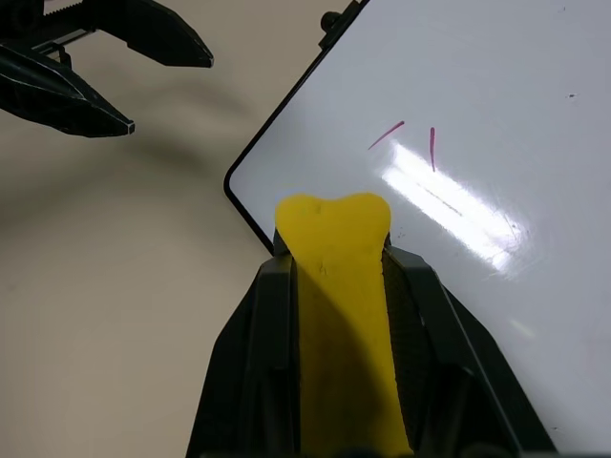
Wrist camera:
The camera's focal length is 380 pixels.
Input: Between the spot at (58, 39) and the spot at (222, 364), which is further from where the shot was taken?
Output: spot at (58, 39)
Input: What's the distance from my viewpoint to the spot at (365, 437) (m)?
Output: 0.083
Input: Check whether the distance from the camera to the spot at (401, 406) exceeds 0.13 meters.
Output: no
Input: How far away from the viewer does the spot at (250, 305) sit (m)?
Output: 0.078
Input: Tell me if the spot at (472, 368) is beyond 0.03 meters from the camera.
Output: yes
Input: I'm checking: the spot at (317, 321) further than 0.2 meters from the camera?
Output: no
Input: Give an estimate of the distance between the spot at (58, 39) and the spot at (401, 406). (Unit: m)
Output: 0.218
Input: Length of the straight line joining the spot at (250, 305) and the spot at (222, 364) (m)?
Output: 0.016
